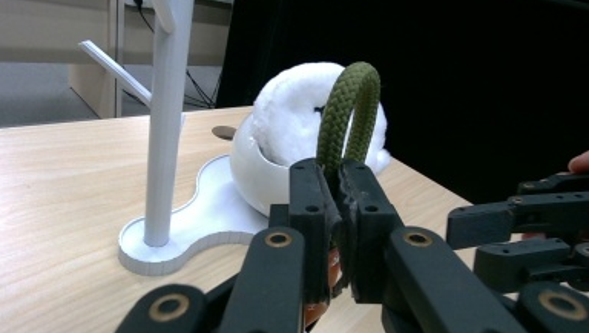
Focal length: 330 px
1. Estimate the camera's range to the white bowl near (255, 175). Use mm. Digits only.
294
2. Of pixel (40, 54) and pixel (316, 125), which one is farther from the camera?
pixel (40, 54)
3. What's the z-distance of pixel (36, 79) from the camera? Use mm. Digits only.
1799
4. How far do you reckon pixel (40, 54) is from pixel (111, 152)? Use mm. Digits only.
1165
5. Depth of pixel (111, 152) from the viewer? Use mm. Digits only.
384
